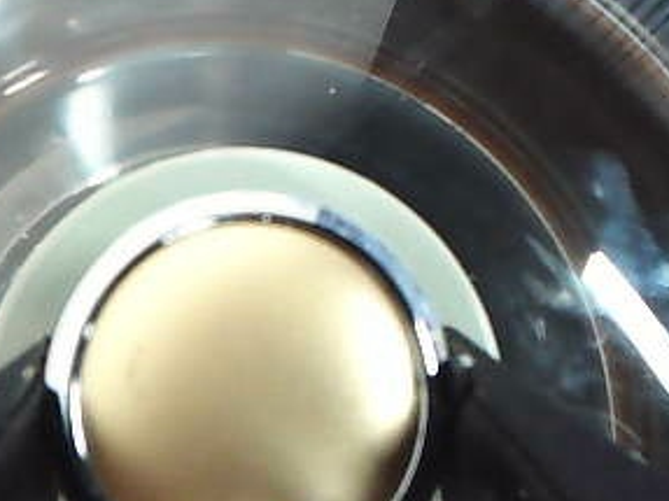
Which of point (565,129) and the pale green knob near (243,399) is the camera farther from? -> I'd go with point (565,129).
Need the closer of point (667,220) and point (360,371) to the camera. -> I'd say point (360,371).
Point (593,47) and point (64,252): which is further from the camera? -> Point (593,47), it's more distant.
